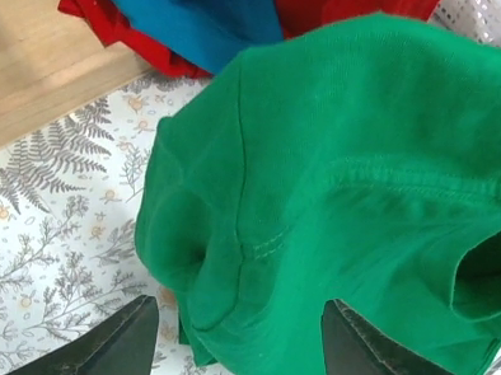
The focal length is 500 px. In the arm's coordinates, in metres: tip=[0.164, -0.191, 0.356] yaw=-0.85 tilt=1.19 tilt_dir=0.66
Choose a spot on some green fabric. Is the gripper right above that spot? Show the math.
Green fabric: at (363, 158)
Where the gripper would land: (205, 343)
Error right in the picture: about 0.043 m
Error up in the picture: about 0.052 m
Picture right, in the arm's axes = (cos(yaw), sin(yaw)) = (cos(-0.85), sin(-0.85)) = (0.660, -0.751)
Picture up, in the arm's axes = (-sin(yaw), cos(yaw)) = (0.751, 0.660)
Move = error right * picture right + error up * picture up = 0.043 * (0.660, -0.751) + 0.052 * (0.751, 0.660) = (0.067, 0.002) m
New position = tip + move = (0.164, -0.191) + (0.067, 0.002) = (0.231, -0.189) m
Length of the move = sqrt(0.067^2 + 0.002^2) = 0.067 m
Lined up (within 0.02 m)? 0.067 >= 0.02, so no
